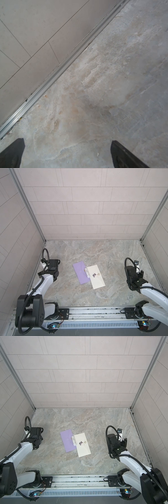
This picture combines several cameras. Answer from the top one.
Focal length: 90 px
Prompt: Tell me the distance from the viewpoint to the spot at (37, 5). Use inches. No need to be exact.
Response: approx. 7 inches

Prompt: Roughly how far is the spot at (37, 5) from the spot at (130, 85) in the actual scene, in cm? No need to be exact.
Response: approx. 25 centimeters

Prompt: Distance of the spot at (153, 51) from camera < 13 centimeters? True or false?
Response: false

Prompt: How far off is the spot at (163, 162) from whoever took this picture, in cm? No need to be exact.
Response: approx. 16 centimeters

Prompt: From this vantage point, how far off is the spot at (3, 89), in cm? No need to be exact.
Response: approx. 20 centimeters

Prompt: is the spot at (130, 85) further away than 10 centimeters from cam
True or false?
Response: true

